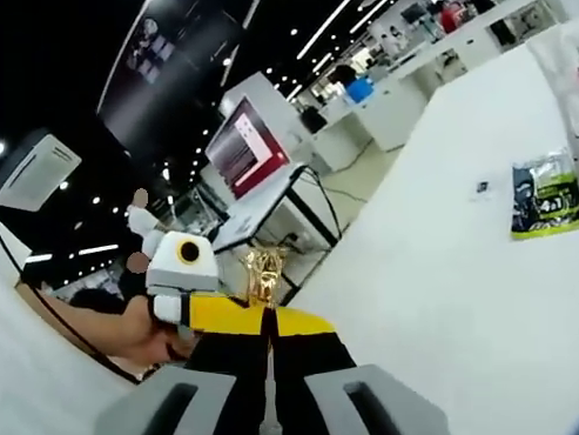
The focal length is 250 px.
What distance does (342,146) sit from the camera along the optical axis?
380.0cm

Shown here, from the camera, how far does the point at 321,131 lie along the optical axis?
12.038ft

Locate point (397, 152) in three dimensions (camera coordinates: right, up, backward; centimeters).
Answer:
(135.8, 78.4, -281.4)

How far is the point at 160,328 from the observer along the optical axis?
0.772 feet

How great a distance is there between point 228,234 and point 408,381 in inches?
21.15

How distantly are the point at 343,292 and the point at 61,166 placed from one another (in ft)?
9.75

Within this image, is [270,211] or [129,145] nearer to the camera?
[270,211]

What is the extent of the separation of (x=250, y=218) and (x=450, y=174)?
1.509 ft

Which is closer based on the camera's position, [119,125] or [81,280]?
[119,125]

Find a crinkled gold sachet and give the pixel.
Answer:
(264, 272)

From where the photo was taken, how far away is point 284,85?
16.739 ft

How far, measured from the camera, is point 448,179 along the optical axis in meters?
0.43

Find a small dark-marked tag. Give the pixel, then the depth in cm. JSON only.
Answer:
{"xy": [482, 187], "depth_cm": 32.6}

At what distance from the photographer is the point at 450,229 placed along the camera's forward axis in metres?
0.33

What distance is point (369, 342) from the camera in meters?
0.29

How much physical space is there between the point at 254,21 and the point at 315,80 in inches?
102.04

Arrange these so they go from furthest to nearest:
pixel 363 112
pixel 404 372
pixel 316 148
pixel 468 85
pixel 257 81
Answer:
pixel 257 81 → pixel 316 148 → pixel 363 112 → pixel 468 85 → pixel 404 372

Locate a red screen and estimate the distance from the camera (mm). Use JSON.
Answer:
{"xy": [244, 139], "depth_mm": 689}

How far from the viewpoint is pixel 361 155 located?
3.83m

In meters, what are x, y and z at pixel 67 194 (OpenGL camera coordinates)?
(-3.367, 0.275, -2.653)
